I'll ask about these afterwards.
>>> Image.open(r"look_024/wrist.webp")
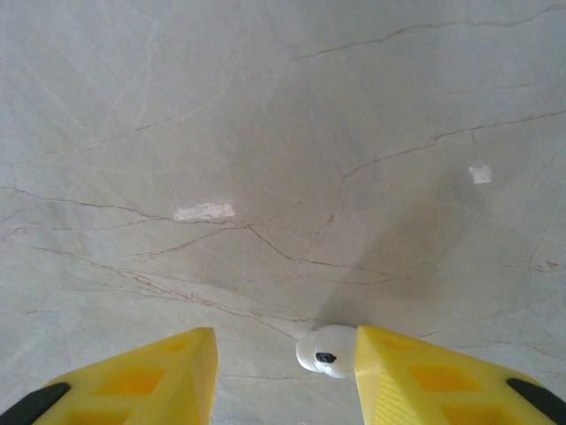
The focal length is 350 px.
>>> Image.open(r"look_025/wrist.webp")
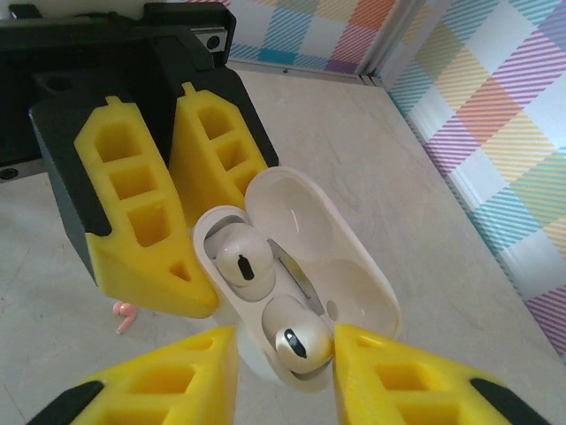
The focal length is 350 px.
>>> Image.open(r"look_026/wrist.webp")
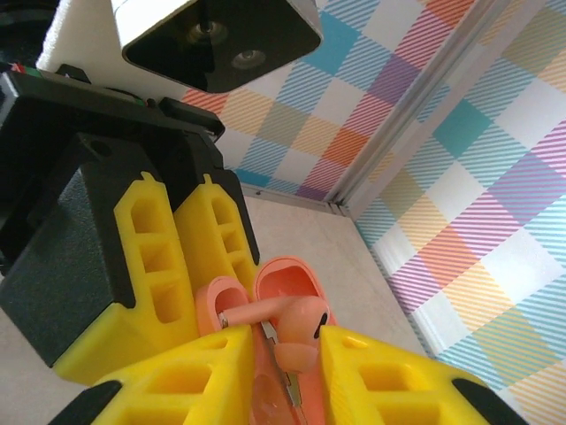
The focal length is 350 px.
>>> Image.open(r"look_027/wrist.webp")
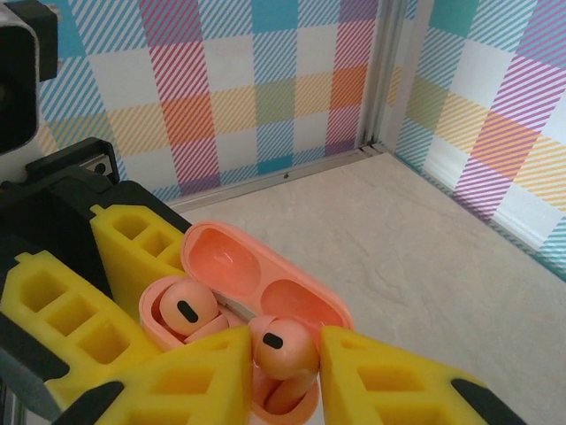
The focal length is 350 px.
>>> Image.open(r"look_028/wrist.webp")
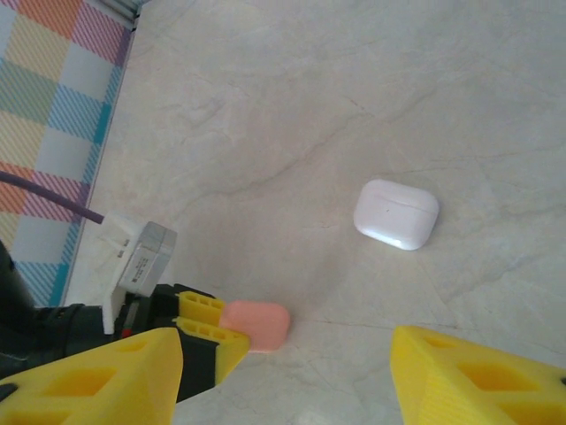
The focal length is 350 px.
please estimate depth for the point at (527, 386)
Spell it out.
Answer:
Six centimetres.
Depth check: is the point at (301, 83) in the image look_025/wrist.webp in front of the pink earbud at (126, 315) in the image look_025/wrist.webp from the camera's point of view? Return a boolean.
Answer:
False
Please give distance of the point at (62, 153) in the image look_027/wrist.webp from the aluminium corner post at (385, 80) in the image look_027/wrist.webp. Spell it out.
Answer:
Seventy-four centimetres.
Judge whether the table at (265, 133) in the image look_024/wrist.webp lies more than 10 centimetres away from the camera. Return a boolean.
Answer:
False
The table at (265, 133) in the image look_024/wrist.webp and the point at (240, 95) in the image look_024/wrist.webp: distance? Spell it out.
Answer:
One centimetre.
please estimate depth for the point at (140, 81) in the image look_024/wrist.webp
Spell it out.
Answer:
Eight centimetres.
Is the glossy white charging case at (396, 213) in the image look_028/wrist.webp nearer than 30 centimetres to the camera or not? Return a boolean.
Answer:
True
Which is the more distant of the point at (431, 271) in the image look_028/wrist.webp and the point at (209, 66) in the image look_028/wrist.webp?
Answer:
The point at (209, 66) in the image look_028/wrist.webp.
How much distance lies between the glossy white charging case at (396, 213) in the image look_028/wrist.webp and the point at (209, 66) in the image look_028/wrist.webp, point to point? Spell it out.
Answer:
Thirty-five centimetres.
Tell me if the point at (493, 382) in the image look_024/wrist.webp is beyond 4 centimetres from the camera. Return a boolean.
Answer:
True
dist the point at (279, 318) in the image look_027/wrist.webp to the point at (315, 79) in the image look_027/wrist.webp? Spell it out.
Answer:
Sixty-eight centimetres.
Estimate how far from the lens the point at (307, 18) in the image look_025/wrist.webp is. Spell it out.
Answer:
Seventy-one centimetres.
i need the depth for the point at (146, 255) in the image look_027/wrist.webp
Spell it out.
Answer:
Twelve centimetres.
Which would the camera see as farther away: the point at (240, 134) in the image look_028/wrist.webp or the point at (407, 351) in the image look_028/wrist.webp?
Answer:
The point at (240, 134) in the image look_028/wrist.webp.
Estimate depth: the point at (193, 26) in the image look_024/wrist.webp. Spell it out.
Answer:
Seven centimetres.
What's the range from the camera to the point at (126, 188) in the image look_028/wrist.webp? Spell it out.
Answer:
Fifty-six centimetres.
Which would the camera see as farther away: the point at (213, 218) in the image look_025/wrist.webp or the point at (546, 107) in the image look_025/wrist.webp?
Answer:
The point at (546, 107) in the image look_025/wrist.webp.
